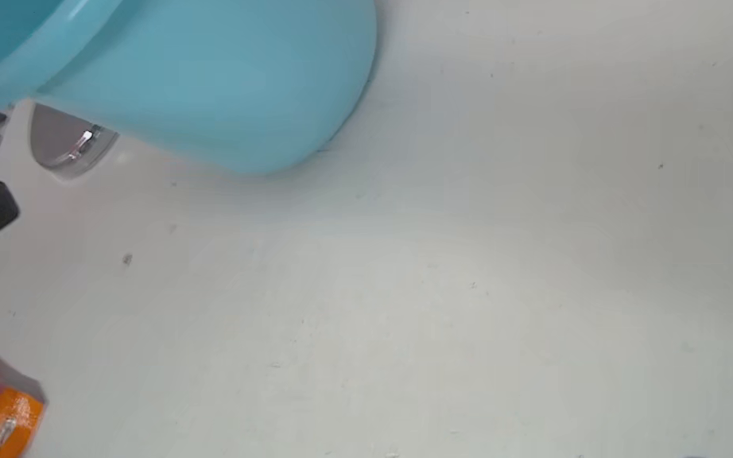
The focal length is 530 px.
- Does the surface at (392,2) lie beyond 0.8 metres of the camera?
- No
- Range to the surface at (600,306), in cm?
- Close to 24.6 centimetres.
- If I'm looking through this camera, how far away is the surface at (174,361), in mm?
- 386 millimetres or so.
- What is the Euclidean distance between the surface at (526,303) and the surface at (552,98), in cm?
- About 10.3 centimetres apart.
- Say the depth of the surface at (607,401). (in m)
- It's roughly 0.236 metres from the lens.
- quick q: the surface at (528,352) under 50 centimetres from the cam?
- Yes
